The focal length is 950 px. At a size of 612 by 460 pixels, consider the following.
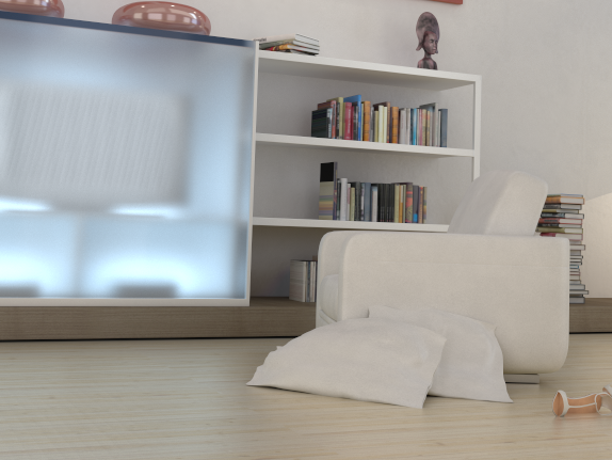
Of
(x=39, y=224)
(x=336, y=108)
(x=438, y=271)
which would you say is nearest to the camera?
(x=438, y=271)

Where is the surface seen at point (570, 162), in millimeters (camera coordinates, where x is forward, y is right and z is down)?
(6710, 1863, -476)

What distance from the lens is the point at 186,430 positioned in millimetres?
2697

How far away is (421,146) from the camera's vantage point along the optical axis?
5.65 m

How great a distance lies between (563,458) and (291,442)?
72cm

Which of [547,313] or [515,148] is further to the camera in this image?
[515,148]

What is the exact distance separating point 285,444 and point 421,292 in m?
1.22

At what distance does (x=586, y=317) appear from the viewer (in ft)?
19.3

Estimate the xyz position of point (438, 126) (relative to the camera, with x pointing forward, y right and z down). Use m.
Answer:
(5.78, 0.81, -0.63)

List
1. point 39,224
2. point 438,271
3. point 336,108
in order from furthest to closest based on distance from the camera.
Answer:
point 336,108 → point 39,224 → point 438,271

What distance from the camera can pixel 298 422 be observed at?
9.45ft

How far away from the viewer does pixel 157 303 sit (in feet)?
15.5

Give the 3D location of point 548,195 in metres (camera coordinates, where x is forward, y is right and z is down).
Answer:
(6.22, 1.58, -0.23)

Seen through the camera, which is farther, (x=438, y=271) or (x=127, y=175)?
(x=127, y=175)

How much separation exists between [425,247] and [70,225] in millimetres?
1833

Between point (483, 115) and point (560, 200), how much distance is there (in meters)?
0.77

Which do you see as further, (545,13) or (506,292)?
(545,13)

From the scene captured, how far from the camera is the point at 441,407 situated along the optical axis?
3.23m

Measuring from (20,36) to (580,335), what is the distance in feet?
11.9

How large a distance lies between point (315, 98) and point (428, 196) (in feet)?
3.34

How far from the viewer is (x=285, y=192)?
227 inches

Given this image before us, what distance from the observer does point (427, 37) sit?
5854 mm

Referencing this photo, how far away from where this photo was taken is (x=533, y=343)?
3.69m
